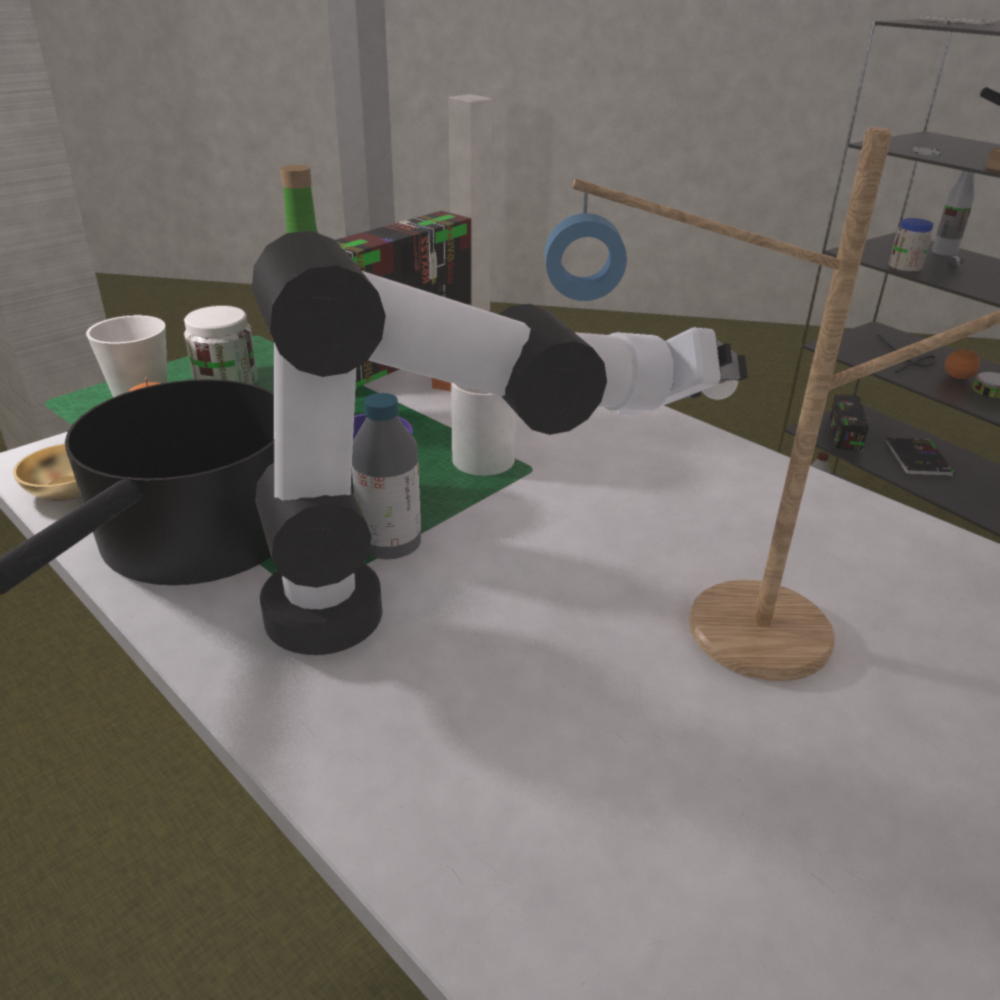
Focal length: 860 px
Measured across, the roll of tape @ <597, 281> comes to 5.1 centimetres.
Between the cup @ <131, 355> and the pot @ <171, 511>, the greater distance from the camera belongs to the cup.
A straight line from the jar @ <220, 344> to the pot @ <171, 511> would be 39.4 centimetres long.
From where the picture was taken, the roll of tape @ <597, 281> is about 56.0 centimetres away.
The straight-line distance between the cup @ <131, 355> and the roll of tape @ <597, 281> is 69.0 centimetres.
